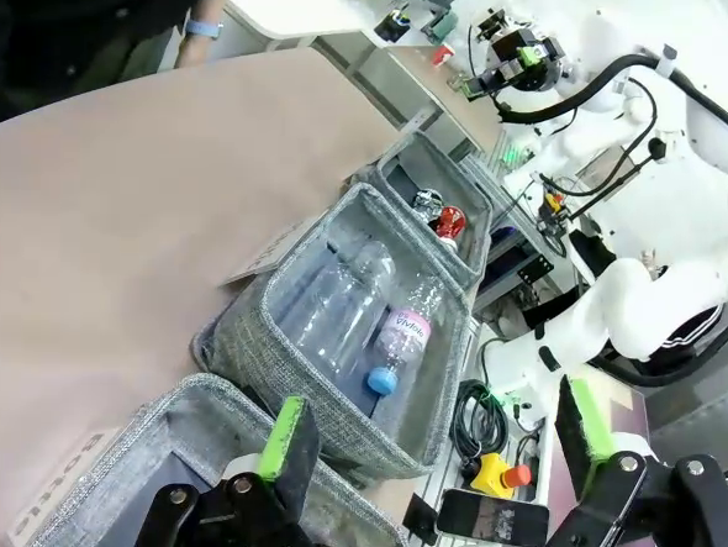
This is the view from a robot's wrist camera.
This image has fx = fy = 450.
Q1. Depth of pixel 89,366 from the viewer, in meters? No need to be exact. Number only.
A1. 0.30

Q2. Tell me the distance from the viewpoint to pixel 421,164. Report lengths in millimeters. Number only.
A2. 850

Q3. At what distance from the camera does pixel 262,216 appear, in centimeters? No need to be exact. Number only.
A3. 53

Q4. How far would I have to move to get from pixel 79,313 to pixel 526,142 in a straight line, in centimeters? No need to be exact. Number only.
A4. 231

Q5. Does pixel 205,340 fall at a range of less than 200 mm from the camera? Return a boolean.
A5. False

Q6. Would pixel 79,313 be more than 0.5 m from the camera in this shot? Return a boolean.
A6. False

